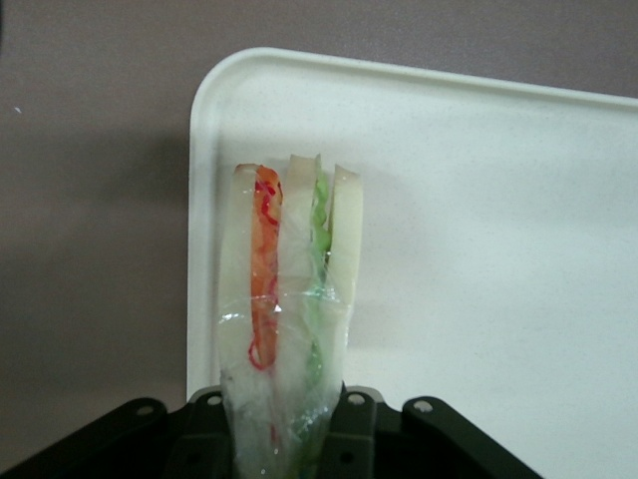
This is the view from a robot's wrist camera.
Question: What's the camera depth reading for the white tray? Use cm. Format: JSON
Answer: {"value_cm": 21.4}

